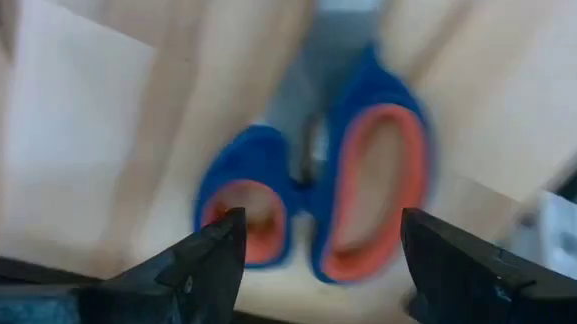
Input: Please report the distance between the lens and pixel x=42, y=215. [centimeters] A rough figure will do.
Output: Around 12 centimeters.
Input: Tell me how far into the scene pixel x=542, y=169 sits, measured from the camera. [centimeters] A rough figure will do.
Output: Around 13 centimeters.
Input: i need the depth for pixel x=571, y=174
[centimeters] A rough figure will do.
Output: Around 13 centimeters.
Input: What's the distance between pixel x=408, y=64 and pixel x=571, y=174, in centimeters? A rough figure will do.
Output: Around 9 centimeters.
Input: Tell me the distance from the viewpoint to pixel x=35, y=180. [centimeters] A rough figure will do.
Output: Around 11 centimeters.
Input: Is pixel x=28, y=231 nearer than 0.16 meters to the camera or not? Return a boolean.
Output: True
